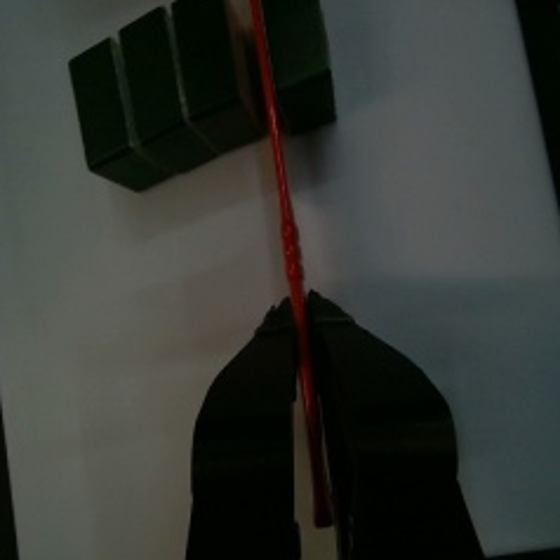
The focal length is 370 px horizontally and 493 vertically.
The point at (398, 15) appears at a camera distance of 159mm.
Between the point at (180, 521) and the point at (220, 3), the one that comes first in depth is the point at (220, 3).
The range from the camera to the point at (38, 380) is 196mm.
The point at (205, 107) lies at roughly 135mm from the camera.
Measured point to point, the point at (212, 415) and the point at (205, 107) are 92mm apart.
